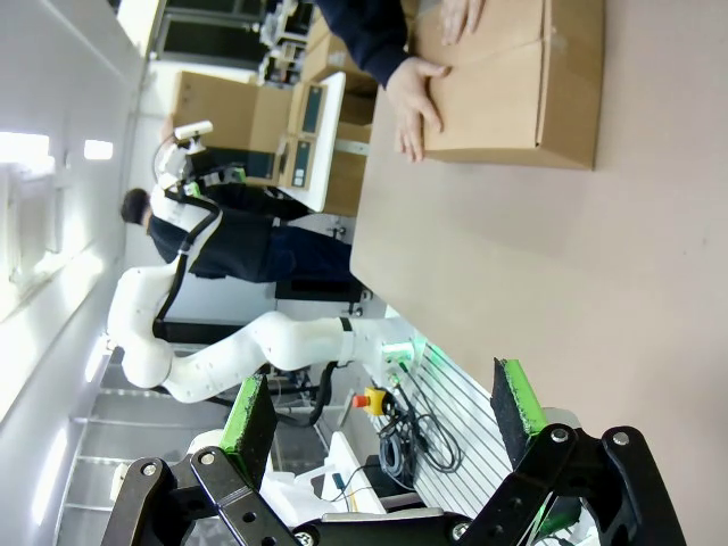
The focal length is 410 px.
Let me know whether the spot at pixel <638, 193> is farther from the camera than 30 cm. Yes
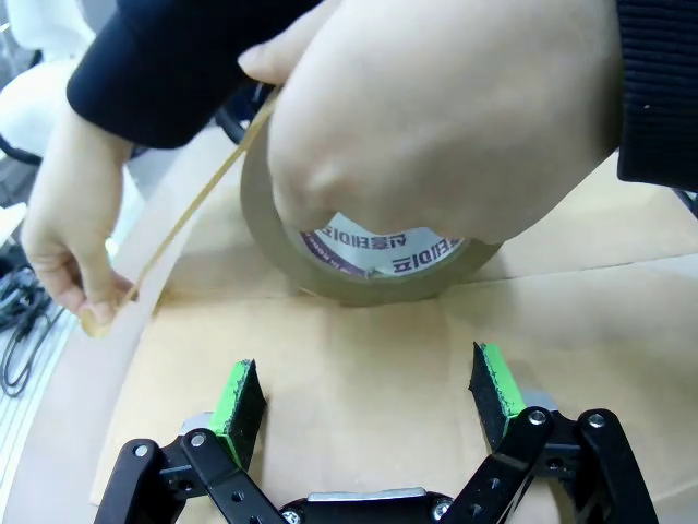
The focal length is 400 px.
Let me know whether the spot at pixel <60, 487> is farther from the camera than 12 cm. Yes
